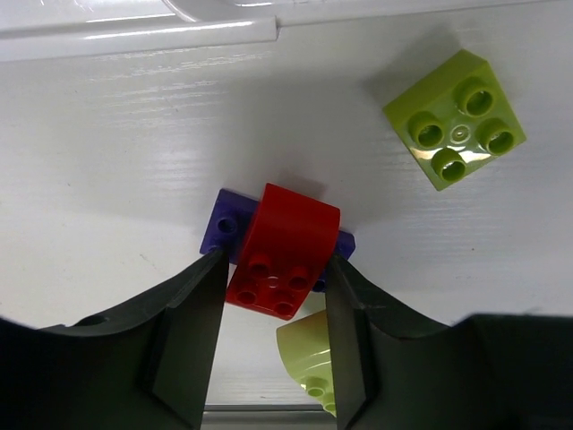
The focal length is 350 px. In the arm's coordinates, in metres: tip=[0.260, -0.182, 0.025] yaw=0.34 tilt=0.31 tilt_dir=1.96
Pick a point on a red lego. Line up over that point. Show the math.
Red lego: pixel (291, 236)
Where the gripper would land: (272, 257)
Error right in the picture ≈ 0.008 m
Error up in the picture ≈ 0.017 m
Picture right, in the arm's axes = (cos(yaw), sin(yaw)) = (cos(0.34), sin(0.34)) = (0.943, 0.333)
Picture up, in the arm's axes = (-sin(yaw), cos(yaw)) = (-0.333, 0.943)
Move = error right × picture right + error up × picture up = 0.008 × (0.943, 0.333) + 0.017 × (-0.333, 0.943) = (0.002, 0.019) m
Goal = tip + move = (0.260, -0.182) + (0.002, 0.019) = (0.262, -0.163) m
Distance to move = √(0.002² + 0.019²) = 0.019 m
Lined up before moving (within 0.02 m)? 0.019 < 0.02, so yes
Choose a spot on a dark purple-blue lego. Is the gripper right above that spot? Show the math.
Dark purple-blue lego: pixel (234, 210)
Where the gripper would land: (272, 257)
Error right in the picture ≈ -0.016 m
Error up in the picture ≈ 0.018 m
Picture right, in the arm's axes = (cos(yaw), sin(yaw)) = (cos(0.34), sin(0.34)) = (0.943, 0.333)
Picture up, in the arm's axes = (-sin(yaw), cos(yaw)) = (-0.333, 0.943)
Move = error right × picture right + error up × picture up = -0.016 × (0.943, 0.333) + 0.018 × (-0.333, 0.943) = (-0.021, 0.012) m
Goal = tip + move = (0.260, -0.182) + (-0.021, 0.012) = (0.239, -0.170) m
Distance to move = √((-0.021)² + 0.012²) = 0.024 m
Lined up (within 0.02 m)? 0.024 ≥ 0.02, so no
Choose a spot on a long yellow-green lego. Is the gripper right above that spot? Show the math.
Long yellow-green lego: pixel (303, 342)
Where the gripper would land: (272, 257)
Error right in the picture ≈ 0.014 m
Error up in the picture ≈ -0.039 m
Picture right, in the arm's axes = (cos(yaw), sin(yaw)) = (cos(0.34), sin(0.34)) = (0.943, 0.333)
Picture up, in the arm's axes = (-sin(yaw), cos(yaw)) = (-0.333, 0.943)
Move = error right × picture right + error up × picture up = 0.014 × (0.943, 0.333) + (-0.039) × (-0.333, 0.943) = (0.026, -0.032) m
Goal = tip + move = (0.260, -0.182) + (0.026, -0.032) = (0.286, -0.214) m
Distance to move = √(0.026² + (-0.032)²) = 0.041 m
Lined up (within 0.02 m)? 0.041 ≥ 0.02, so no
